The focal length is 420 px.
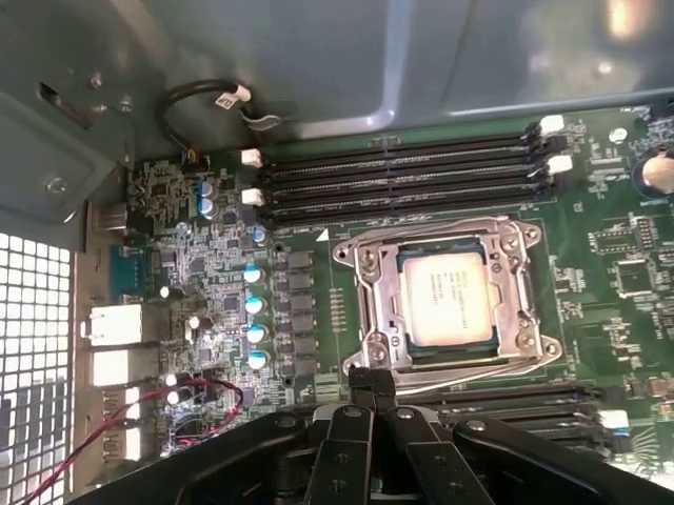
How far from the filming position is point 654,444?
18.6 centimetres

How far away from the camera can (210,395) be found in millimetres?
201

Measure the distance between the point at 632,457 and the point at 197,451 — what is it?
0.20 m

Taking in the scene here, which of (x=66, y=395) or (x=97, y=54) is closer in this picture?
(x=97, y=54)

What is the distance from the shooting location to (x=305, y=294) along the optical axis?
0.20 metres

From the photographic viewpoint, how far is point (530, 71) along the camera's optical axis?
7.06 inches

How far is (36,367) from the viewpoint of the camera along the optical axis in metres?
0.16

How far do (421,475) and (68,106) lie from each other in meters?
0.16

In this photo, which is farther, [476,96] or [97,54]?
[476,96]

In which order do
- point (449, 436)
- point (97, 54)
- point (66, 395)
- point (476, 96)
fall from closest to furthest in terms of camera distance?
point (449, 436)
point (97, 54)
point (66, 395)
point (476, 96)

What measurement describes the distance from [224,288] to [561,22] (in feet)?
0.60

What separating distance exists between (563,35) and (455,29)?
0.04 metres

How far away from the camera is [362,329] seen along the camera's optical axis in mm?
199

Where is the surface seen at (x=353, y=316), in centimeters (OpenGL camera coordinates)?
(0.7, -2.9, -20.3)

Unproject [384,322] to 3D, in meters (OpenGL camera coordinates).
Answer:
(0.022, -0.031, -0.197)

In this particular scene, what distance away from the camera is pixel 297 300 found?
0.20 meters

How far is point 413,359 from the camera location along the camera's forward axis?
0.641ft

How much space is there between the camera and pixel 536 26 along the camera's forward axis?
152 mm

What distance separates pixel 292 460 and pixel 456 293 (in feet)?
0.39

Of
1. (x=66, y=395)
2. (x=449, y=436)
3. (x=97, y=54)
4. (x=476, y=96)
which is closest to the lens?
(x=449, y=436)

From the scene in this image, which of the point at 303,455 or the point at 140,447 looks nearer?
the point at 303,455

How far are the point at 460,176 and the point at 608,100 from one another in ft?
0.28

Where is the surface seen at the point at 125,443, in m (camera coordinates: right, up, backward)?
(-0.096, -0.085, -0.187)
